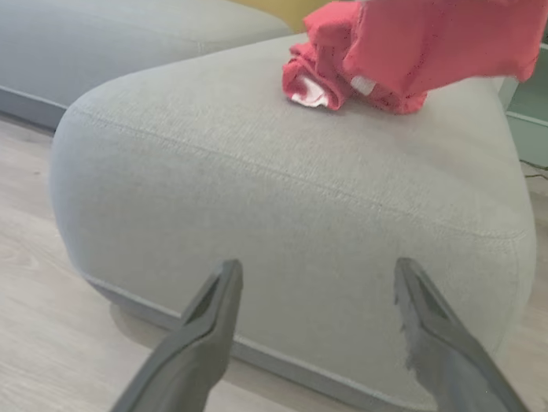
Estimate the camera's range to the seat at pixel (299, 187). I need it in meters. Maybe 0.385 m.
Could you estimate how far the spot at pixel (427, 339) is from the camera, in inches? About 3.1 in from the camera.
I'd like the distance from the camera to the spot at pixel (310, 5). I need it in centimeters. Its depth is about 124.7 cm.
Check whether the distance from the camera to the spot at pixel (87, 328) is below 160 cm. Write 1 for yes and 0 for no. 1
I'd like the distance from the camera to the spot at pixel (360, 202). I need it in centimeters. It's roughly 36.5 cm from the lens.
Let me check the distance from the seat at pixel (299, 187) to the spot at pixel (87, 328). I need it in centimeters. They're about 45.6 cm apart.
